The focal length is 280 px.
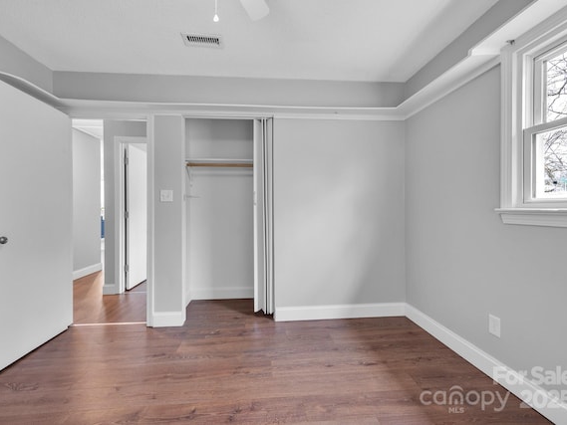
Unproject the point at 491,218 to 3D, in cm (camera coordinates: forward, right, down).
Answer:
(196, 141, 4)

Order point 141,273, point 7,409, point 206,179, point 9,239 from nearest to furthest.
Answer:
point 7,409, point 9,239, point 206,179, point 141,273

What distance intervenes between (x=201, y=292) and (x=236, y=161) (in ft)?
5.54

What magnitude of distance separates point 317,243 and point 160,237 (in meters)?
1.58

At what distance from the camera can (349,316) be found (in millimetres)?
2984

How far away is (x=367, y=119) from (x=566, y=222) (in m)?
1.91

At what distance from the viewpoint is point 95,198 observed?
510 cm

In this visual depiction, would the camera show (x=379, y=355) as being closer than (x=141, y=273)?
Yes

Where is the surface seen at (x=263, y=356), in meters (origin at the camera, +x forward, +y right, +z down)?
(2.19, -0.16, 1.11)

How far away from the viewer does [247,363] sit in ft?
6.85

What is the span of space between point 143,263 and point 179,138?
244 centimetres

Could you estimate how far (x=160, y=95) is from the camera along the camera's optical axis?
9.15 ft

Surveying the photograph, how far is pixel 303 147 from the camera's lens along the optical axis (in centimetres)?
293

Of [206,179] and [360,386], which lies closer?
[360,386]

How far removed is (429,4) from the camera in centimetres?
189

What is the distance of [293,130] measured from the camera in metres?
2.92

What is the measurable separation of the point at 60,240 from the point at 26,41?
1.67 m

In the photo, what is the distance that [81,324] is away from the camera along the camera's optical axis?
110 inches

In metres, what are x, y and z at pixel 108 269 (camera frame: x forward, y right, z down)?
(3.76, -2.36, 0.76)

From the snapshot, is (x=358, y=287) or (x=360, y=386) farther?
(x=358, y=287)

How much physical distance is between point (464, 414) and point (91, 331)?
2.99 metres

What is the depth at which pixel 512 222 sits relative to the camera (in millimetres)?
1776

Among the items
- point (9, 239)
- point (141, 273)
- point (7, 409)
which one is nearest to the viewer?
point (7, 409)
